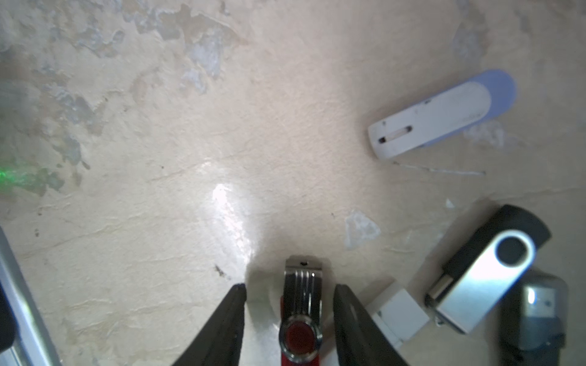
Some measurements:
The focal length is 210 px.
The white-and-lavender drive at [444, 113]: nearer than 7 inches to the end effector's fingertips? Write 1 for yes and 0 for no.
1
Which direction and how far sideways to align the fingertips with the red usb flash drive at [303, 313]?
0.2 inches right
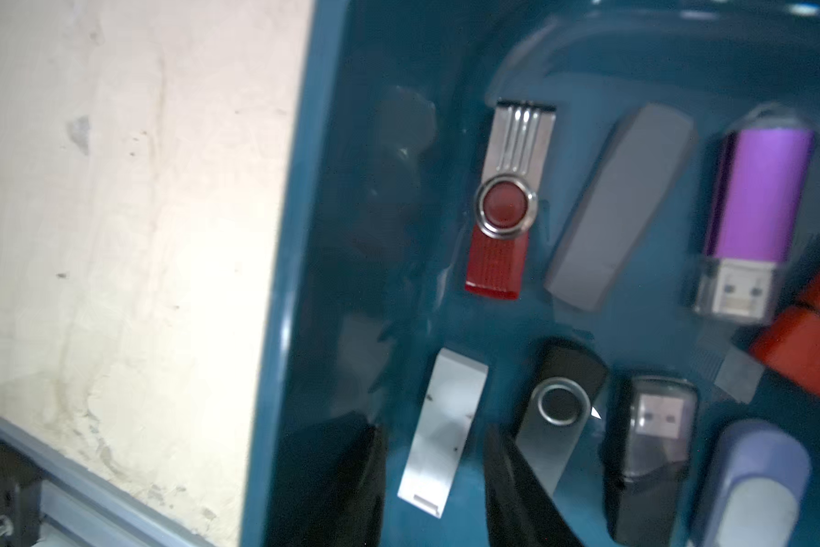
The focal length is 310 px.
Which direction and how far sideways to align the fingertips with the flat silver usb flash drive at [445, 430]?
0.1 inches right
